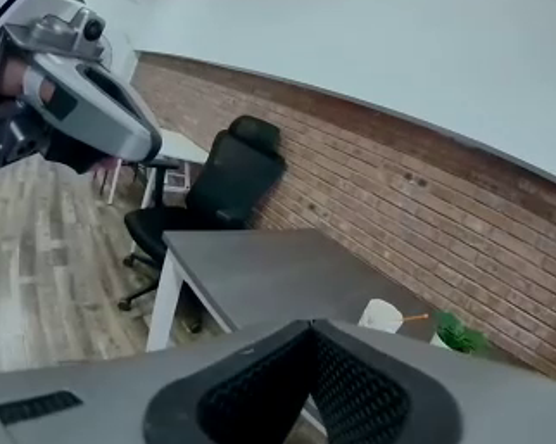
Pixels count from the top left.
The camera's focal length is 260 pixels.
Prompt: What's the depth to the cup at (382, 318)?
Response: 62.4 cm.

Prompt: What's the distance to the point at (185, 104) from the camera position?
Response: 226.0 cm.

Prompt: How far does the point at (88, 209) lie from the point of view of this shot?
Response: 186.6 cm.

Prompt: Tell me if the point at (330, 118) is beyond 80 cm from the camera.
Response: Yep.

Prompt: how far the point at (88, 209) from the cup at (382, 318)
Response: 217.1 cm.

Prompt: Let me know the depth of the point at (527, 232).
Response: 72.0 cm.

